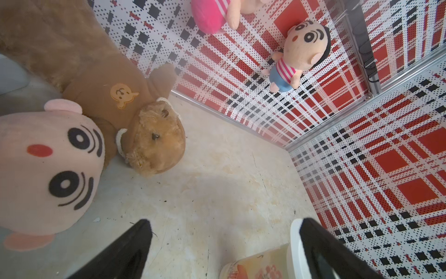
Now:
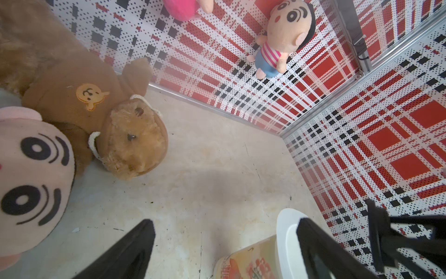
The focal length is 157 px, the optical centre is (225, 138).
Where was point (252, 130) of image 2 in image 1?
[259, 141]
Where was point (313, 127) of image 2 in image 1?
[320, 143]
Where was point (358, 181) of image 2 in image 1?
[363, 202]
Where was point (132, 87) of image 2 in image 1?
[158, 90]
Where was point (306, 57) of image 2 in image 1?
[318, 75]
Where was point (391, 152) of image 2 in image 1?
[398, 175]
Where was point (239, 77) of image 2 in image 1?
[251, 88]
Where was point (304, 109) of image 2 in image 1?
[312, 125]
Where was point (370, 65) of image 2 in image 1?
[380, 87]
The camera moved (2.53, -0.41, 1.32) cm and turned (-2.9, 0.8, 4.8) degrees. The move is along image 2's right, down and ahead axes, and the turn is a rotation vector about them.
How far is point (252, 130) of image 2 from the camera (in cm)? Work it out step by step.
Match in image 1: (259, 141)
Lens distortion: small
Without the rotation = (259, 141) rotated by (2.9, -0.8, -4.8) degrees = (257, 130)
Disparity in x = 257 - 252 = 5 px, too small to triangulate
Depth ≈ 70.5 cm
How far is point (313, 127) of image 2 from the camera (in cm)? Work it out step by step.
Match in image 1: (320, 143)
Lens distortion: small
Without the rotation = (320, 143) rotated by (2.9, -0.8, -4.8) degrees = (317, 127)
Disparity in x = 317 - 313 = 4 px, too small to triangulate
Depth ≈ 84.9 cm
